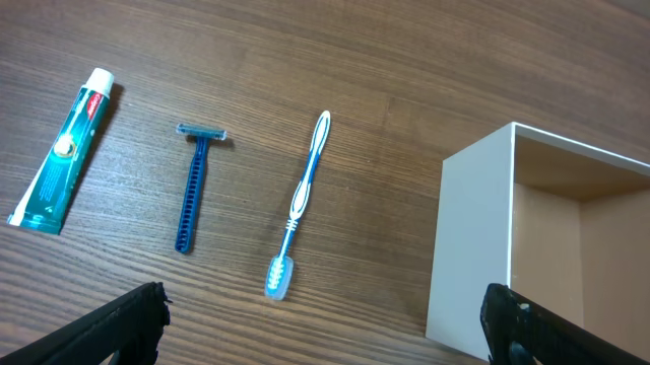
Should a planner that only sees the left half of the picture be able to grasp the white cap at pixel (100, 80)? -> yes
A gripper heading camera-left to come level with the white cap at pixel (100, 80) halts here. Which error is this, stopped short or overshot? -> stopped short
